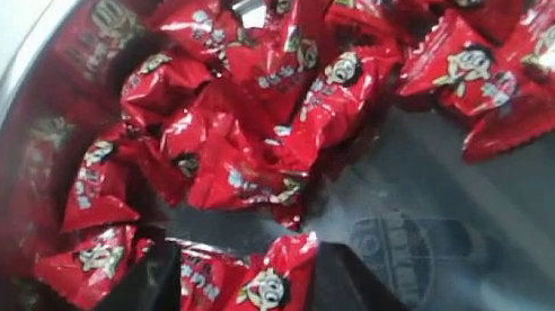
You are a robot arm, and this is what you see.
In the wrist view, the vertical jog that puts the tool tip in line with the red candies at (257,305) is 2.5 cm down.
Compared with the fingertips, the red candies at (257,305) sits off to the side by 0.2 cm to the right.
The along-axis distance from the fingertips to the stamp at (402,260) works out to 3.5 cm.
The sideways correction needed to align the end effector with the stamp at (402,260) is 4.3 cm to the right.
